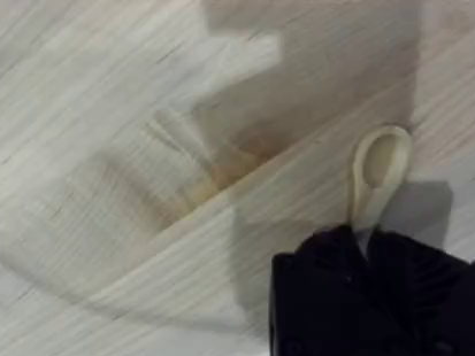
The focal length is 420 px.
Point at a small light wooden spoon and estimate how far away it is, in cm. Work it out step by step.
Location: (376, 172)
Endpoints: (367, 229), (388, 124)
Span in pixels = √((388 - 367)² + (229 - 124)²) = 107 px
Real span ≈ 5.2 cm
Depth = focal length · real span / span in pixels = 420 · 5.2 / 107 = 20.4 cm
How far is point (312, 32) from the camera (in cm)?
17.1
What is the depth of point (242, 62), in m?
0.174
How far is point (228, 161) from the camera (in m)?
0.190
